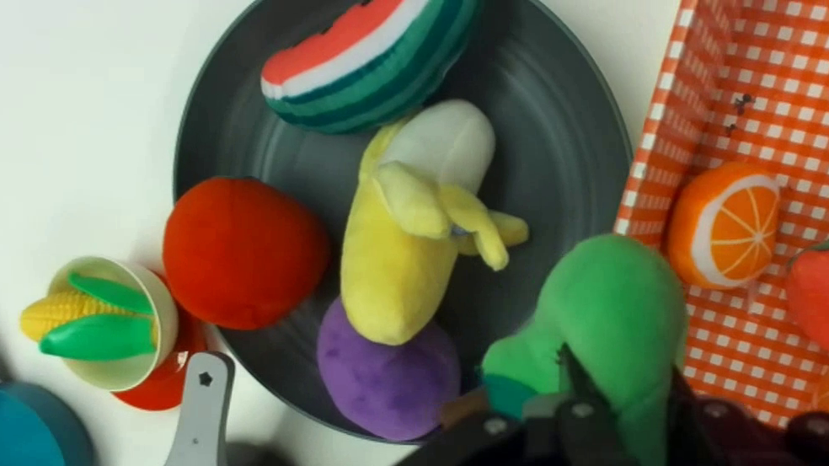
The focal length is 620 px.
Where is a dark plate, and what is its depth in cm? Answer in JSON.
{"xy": [526, 74], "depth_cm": 31.6}
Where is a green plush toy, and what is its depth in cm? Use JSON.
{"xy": [612, 302], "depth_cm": 15.2}
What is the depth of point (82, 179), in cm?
39.7
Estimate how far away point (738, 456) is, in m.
0.104
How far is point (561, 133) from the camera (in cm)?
31.7
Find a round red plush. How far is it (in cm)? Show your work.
Location: (245, 254)
Edge pixels: (208, 322), (275, 188)
Size in the image = sqrt((275 - 208)**2 + (322 - 188)**2) = 150 px
True size ~ 7.6 cm
Distance = focal length * true size / size in the image = 620 * 7.6 / 150 = 31.4 cm
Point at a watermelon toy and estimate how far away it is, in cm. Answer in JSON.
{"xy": [361, 72], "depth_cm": 27.4}
